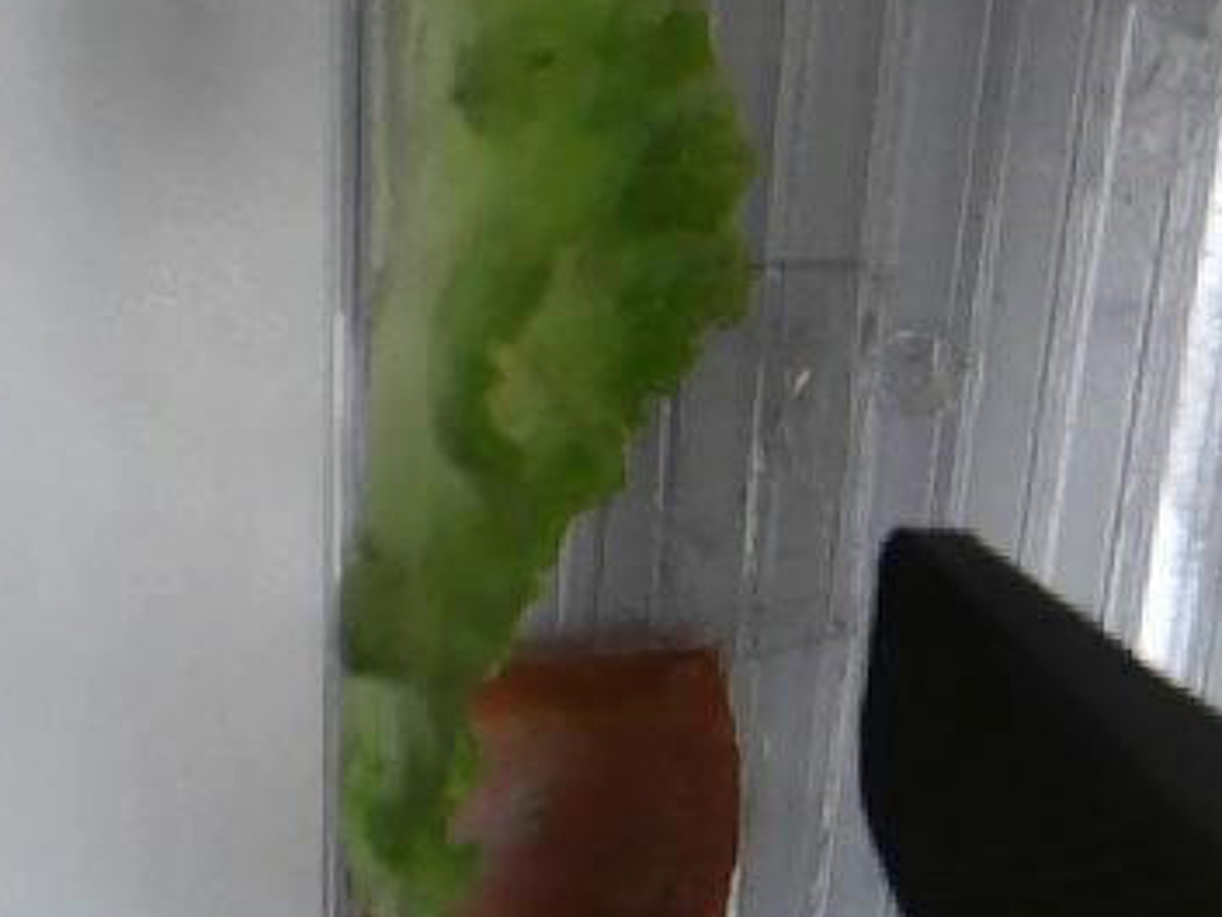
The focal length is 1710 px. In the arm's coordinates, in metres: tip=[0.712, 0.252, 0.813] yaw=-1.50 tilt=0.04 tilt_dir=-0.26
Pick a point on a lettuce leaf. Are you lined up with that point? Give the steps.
Lettuce leaf: at (539, 217)
Spot straight below the gripper: (391, 662)
Error right in the picture ≈ 0.008 m
Error up in the picture ≈ 0.032 m
Picture right, in the arm's axes = (cos(yaw), sin(yaw)) = (cos(-1.50), sin(-1.50)) = (0.071, -0.997)
Picture up, in the arm's axes = (-sin(yaw), cos(yaw)) = (0.997, 0.071)
Move = error right · picture right + error up · picture up = 0.008 · (0.071, -0.997) + 0.032 · (0.997, 0.071) = (0.032, -0.006) m
Goal = tip + move = (0.712, 0.252) + (0.032, -0.006) = (0.744, 0.246) m
Length of the move = √(0.032² + (-0.006)²) = 0.033 m
Lined up (within 0.02 m)? 0.033 ≥ 0.02, so no
